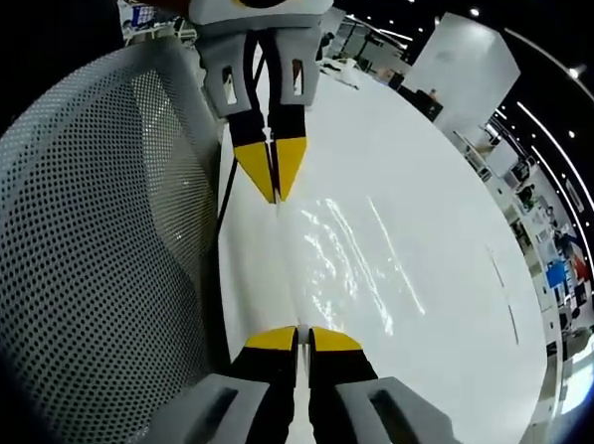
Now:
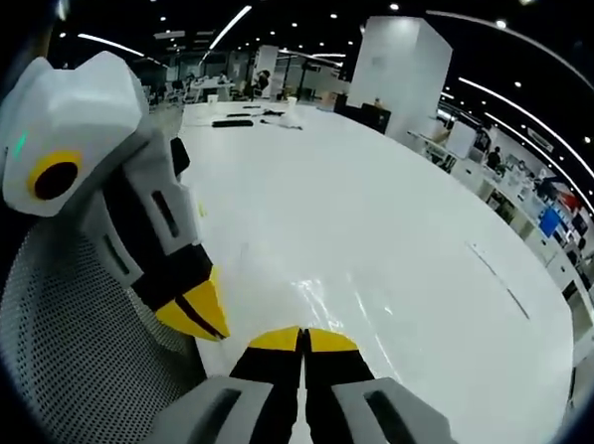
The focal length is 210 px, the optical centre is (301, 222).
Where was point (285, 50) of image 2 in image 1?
[352, 16]
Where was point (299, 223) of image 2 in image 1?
[346, 163]
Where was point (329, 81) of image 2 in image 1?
[389, 59]
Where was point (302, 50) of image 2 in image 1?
[370, 21]
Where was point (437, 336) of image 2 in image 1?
[446, 314]
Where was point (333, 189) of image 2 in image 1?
[381, 147]
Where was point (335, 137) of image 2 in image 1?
[388, 108]
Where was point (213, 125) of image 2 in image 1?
hidden
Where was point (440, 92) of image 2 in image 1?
[495, 108]
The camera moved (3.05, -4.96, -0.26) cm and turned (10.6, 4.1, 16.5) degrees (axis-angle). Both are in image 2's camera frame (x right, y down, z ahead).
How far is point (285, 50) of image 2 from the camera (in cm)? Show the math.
In image 1: (352, 16)
Lens distortion: too large to triangulate
Depth by eye ≈ 415.0 cm
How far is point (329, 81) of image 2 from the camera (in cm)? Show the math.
In image 1: (389, 59)
Lens distortion: too large to triangulate
Depth by eye ≈ 437.5 cm
